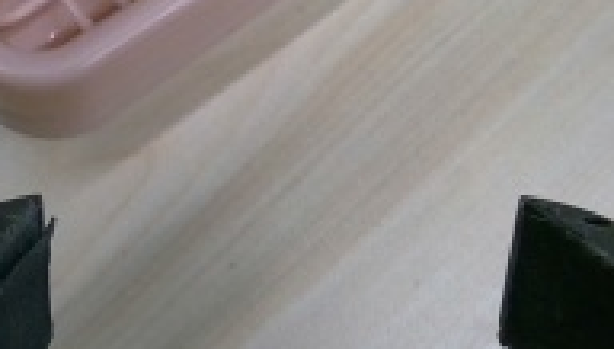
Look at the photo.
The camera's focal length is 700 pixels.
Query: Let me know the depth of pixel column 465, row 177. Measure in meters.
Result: 0.181
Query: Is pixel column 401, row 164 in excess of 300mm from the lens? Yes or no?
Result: no
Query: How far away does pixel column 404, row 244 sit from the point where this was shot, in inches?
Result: 6.9
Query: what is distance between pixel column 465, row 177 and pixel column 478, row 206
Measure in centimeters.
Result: 0.8
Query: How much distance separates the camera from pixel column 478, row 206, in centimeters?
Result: 18.1
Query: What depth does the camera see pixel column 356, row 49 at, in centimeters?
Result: 18.0
